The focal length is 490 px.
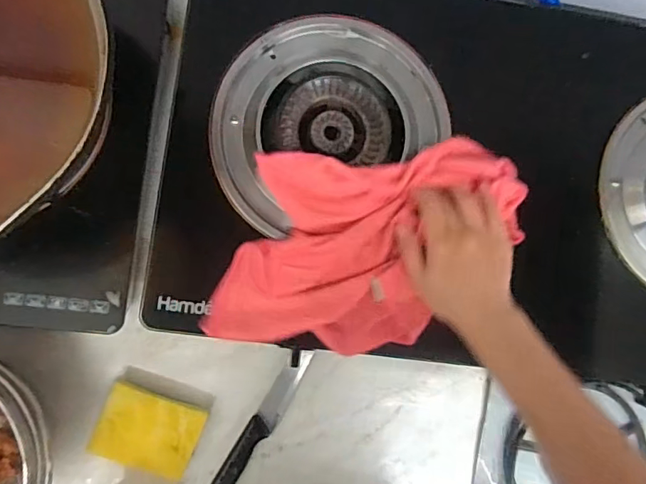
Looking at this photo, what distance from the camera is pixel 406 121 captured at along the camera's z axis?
1.573ft

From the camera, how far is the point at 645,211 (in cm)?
50.1

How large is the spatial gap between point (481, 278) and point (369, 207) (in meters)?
0.122

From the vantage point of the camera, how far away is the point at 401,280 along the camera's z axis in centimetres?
44.9

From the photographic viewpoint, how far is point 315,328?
461 mm

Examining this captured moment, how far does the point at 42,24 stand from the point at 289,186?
0.271m

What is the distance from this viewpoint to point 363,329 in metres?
0.459

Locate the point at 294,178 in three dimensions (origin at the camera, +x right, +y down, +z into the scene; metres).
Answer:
(-0.026, -0.059, 0.456)

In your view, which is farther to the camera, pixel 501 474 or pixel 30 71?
pixel 501 474

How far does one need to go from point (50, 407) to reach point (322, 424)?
0.287m

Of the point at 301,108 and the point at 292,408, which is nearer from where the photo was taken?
the point at 301,108

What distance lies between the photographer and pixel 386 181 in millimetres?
460

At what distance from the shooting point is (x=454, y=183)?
0.466m

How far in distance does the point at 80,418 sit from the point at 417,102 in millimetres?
483

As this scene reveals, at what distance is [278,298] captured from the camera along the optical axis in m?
0.459

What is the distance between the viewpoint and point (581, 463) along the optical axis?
0.352 metres

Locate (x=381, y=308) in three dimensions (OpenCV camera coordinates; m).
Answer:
(0.054, 0.061, 0.455)

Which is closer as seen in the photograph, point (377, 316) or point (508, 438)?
point (377, 316)

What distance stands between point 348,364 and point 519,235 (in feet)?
0.756

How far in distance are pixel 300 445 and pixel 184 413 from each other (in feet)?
0.432

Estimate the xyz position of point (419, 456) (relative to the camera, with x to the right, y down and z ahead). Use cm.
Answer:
(10.9, 24.2, 56.0)
